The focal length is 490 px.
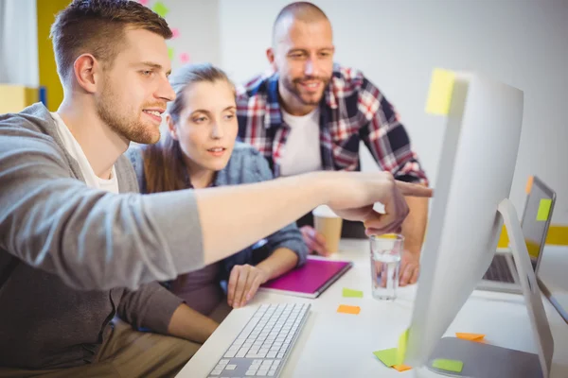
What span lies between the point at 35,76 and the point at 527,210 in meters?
2.35

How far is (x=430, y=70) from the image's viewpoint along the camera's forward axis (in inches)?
102

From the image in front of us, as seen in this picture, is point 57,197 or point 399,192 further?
point 399,192

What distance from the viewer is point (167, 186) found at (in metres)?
1.55

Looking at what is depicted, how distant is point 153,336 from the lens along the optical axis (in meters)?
1.20

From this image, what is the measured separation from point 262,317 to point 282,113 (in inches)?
48.9

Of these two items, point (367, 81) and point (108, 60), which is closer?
point (108, 60)

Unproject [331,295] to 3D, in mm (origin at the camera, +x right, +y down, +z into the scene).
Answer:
(114, 254, 1168)

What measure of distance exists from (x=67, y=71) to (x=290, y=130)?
3.85 ft

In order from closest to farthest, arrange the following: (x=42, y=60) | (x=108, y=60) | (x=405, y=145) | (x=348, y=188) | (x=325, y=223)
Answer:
(x=348, y=188) < (x=108, y=60) < (x=325, y=223) < (x=405, y=145) < (x=42, y=60)

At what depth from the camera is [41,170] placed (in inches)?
26.4

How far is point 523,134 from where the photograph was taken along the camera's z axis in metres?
2.35

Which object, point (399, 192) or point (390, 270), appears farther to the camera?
point (390, 270)

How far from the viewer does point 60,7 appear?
2.51 meters

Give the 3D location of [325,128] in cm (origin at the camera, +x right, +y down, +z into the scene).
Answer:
(17, -26, 208)

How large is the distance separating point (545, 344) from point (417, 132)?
77.5 inches

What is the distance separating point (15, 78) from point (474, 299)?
2.40 m

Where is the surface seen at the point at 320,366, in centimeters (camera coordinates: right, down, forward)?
(6, 30, 83)

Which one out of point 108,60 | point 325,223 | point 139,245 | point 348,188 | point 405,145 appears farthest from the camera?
point 405,145

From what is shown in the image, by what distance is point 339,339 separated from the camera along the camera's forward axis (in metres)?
0.93

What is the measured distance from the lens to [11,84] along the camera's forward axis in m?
2.39

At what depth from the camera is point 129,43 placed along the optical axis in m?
1.04

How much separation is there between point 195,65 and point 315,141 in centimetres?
71
